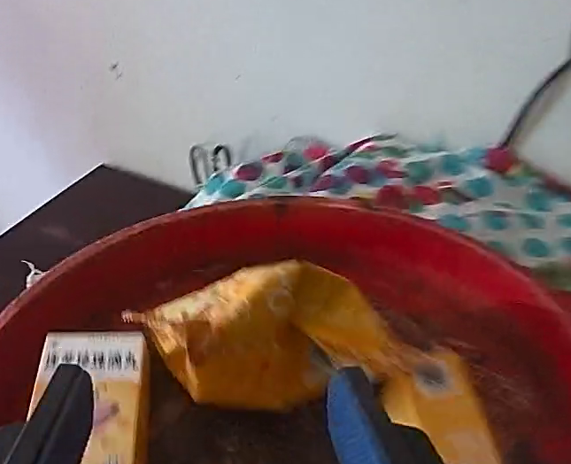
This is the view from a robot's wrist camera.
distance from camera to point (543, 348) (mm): 277
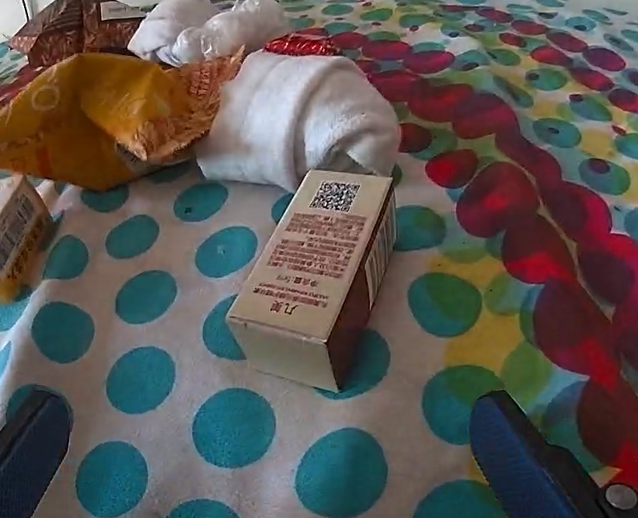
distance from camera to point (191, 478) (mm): 118
